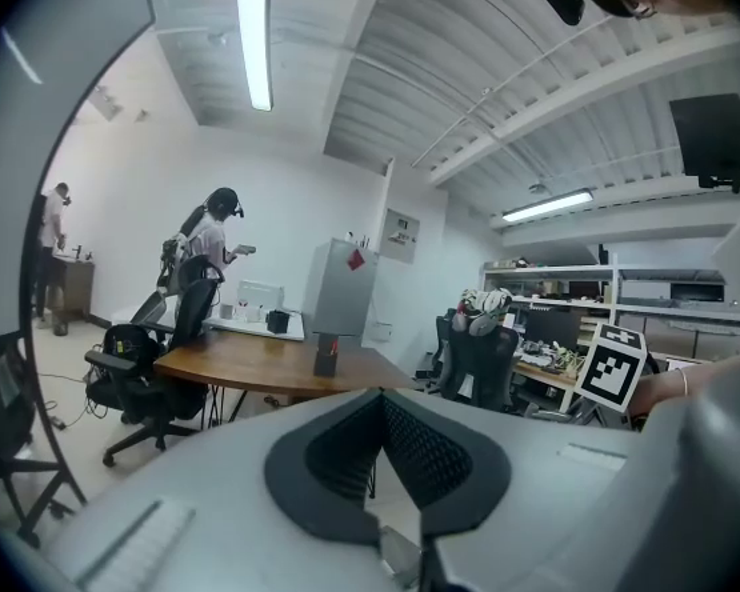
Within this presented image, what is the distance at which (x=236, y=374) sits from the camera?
0.59m

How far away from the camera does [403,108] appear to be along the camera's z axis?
156.5 cm

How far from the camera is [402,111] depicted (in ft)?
5.26

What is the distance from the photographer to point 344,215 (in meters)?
2.34

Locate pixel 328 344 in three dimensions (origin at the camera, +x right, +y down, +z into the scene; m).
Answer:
(-0.171, 0.200, 0.812)

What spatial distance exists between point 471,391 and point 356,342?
111.5 cm

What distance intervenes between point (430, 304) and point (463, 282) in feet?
2.86

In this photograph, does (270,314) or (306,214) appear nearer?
(270,314)

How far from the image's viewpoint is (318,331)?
172.1 centimetres

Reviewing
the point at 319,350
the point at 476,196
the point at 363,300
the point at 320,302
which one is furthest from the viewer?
the point at 476,196

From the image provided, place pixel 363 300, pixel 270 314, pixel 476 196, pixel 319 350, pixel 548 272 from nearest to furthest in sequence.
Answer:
1. pixel 319 350
2. pixel 270 314
3. pixel 363 300
4. pixel 548 272
5. pixel 476 196

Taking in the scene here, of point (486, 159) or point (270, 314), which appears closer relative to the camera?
point (270, 314)

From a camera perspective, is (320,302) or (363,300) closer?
(320,302)

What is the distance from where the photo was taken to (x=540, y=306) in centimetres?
210.9

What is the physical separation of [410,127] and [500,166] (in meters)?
1.24

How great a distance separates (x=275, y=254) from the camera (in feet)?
6.88

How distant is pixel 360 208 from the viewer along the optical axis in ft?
7.92

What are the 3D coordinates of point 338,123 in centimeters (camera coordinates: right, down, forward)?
(-39.9, -200.5, 190.5)

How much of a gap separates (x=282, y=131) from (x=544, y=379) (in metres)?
3.72

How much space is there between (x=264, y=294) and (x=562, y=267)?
325.9 cm

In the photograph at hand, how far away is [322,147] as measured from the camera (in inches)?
82.91

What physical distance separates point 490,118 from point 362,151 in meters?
1.62

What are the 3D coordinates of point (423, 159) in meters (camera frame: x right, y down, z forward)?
(0.683, -1.806, 2.288)
